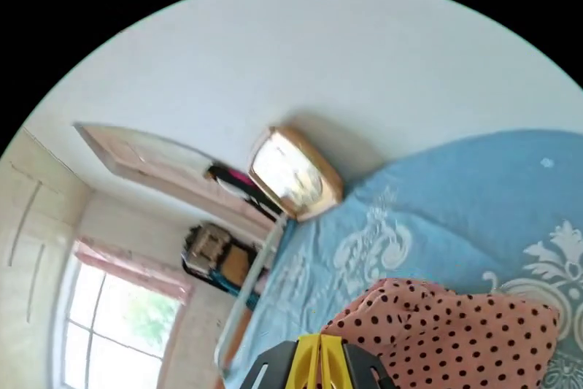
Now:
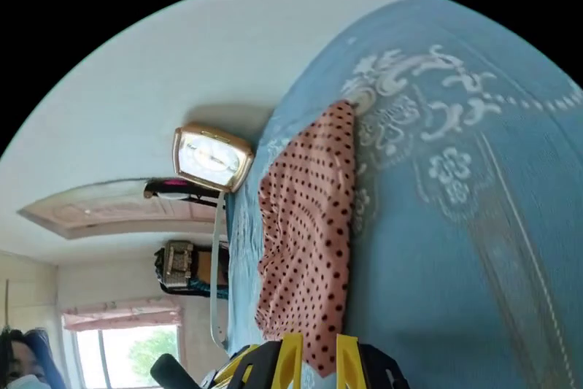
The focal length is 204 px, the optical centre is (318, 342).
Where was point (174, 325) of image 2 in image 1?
[178, 302]
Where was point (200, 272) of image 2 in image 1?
[224, 266]
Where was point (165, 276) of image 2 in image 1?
[190, 254]
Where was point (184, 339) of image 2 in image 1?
[182, 318]
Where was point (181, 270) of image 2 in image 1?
[207, 256]
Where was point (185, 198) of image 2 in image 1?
[244, 197]
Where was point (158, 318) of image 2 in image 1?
[166, 288]
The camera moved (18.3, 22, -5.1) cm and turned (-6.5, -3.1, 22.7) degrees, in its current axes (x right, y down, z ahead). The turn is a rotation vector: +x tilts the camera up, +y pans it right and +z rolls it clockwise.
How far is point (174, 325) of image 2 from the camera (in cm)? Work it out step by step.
Match in image 1: (178, 302)
Lens distortion: too large to triangulate
Estimated depth ≈ 304.0 cm
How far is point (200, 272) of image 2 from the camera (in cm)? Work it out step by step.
Match in image 1: (224, 266)
Lens distortion: too large to triangulate
Estimated depth ≈ 236.6 cm
